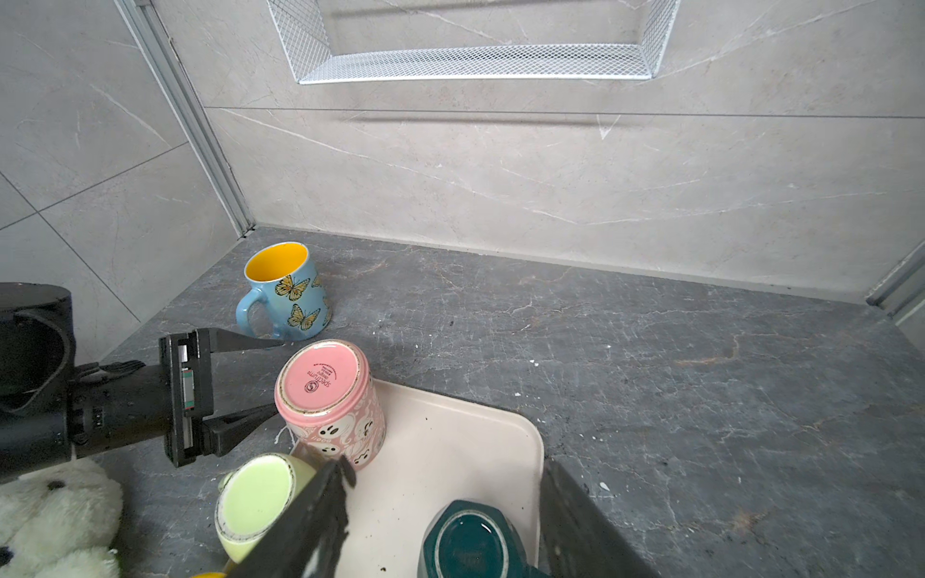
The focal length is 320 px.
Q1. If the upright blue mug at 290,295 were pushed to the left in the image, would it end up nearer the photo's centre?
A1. no

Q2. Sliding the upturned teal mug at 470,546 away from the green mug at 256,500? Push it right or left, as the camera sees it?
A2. right

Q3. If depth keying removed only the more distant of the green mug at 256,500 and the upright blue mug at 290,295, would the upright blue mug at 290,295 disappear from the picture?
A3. yes

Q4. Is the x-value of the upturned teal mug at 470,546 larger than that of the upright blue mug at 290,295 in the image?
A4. yes

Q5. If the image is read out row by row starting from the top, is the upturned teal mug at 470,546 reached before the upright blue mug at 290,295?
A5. no

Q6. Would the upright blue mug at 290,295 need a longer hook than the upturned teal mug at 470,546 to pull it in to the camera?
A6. yes

